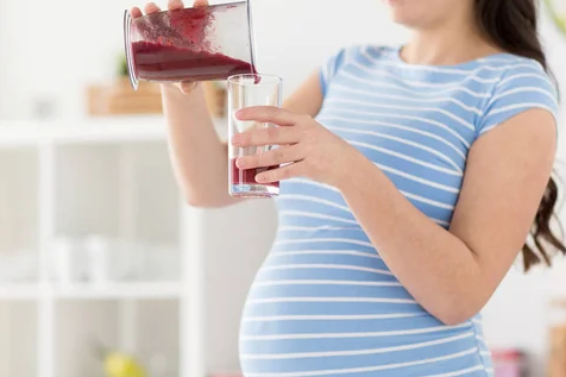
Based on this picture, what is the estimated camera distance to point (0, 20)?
358cm

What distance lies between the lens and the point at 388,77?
1.52m

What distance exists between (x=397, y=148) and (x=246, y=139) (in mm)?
319

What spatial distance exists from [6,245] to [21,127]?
52cm

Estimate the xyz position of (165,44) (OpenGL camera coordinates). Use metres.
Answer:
(-0.14, 0.17, -1.28)

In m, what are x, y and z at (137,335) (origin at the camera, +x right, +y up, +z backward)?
(-0.46, -0.47, -3.39)

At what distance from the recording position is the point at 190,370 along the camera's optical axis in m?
2.91

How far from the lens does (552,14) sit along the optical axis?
3.31m

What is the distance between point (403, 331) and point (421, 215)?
0.59 ft

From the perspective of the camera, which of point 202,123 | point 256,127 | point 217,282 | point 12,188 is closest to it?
point 256,127

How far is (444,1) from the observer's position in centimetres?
148

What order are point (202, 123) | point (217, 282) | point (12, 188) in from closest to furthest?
point (202, 123) → point (217, 282) → point (12, 188)

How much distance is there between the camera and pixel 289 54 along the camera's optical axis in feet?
11.0

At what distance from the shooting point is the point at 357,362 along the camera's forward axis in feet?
4.31

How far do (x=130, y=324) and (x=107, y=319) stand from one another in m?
0.08

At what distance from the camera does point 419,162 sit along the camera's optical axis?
137cm

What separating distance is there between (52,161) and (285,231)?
1.75m

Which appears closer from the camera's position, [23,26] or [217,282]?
[217,282]

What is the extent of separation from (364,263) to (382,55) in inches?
15.2

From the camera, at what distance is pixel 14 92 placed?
3551 mm

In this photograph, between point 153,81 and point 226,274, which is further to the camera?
point 226,274

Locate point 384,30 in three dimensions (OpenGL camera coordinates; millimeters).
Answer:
(318, 494, -3360)

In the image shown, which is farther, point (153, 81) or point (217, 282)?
point (217, 282)
